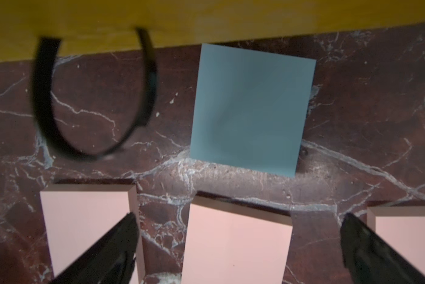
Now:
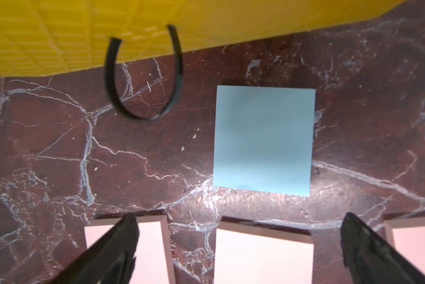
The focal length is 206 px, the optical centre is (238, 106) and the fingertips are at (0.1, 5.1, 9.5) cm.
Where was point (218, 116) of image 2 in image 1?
[201, 82]
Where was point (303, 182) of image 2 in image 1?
[289, 163]
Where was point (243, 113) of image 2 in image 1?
[230, 81]
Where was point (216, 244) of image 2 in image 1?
[189, 219]
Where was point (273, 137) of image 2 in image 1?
[261, 110]
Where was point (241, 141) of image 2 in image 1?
[225, 111]
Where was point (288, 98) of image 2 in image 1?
[284, 68]
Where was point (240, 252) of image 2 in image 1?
[215, 230]
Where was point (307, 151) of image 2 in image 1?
[298, 129]
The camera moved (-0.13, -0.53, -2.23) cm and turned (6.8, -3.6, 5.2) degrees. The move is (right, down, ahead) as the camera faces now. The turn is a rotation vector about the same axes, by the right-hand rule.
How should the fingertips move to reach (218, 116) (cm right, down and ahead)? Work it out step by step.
In image 1: (201, 82)
Lens distortion: small
With the camera's turn undone = (201, 82) rotated by (-6.8, 3.6, -5.2) degrees = (214, 109)
Shift in y = 109 - 116 = -7 px, too small to triangulate
Depth by eye ≈ 16.7 cm
Right of the camera = (x - centre x) · depth / focal length = (218 - 238) · 16.7 / 206 = -1.6 cm
Down from the camera = (y - centre y) · depth / focal length = (116 - 106) · 16.7 / 206 = 0.8 cm
Offset = (right, down, depth) - fingertips = (-1.6, 0.8, 16.7) - (0.1, 5.1, 9.5) = (-1.7, -4.3, 7.2) cm
If I closed now, would that point be between the fingertips? no
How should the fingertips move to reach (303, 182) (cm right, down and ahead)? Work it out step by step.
In image 1: (289, 163)
Lens distortion: small, but non-square pixels can throw off triangulation
Depth by eye ≈ 16.0 cm
Right of the camera ≈ 5.1 cm
Down from the camera ≈ 5.6 cm
Offset = (right, down, depth) - fingertips = (5.1, 5.6, 16.0) - (0.1, 5.1, 9.5) = (5.0, 0.5, 6.5) cm
If I closed now, would that point be between the fingertips? no
